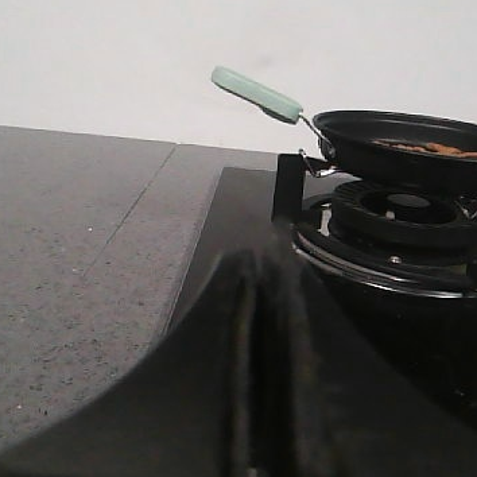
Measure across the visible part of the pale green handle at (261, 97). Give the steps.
Actual span ≈ 6.2 cm
Opposite edges: (213, 73), (300, 117)
Span in pixels = √((300 - 213)² + (117 - 73)²) = 97 px
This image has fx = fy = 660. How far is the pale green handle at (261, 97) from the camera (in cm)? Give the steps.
Distance from the camera = focal length · actual span / span in pixels = 660 · 6.2 / 97 = 42.2 cm
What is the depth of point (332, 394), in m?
0.072
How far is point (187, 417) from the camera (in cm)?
6.5
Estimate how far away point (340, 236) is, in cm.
45.4
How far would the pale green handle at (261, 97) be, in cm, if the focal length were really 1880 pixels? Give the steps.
Distance from the camera = focal length · actual span / span in pixels = 1880 · 6.2 / 97 = 120.2 cm
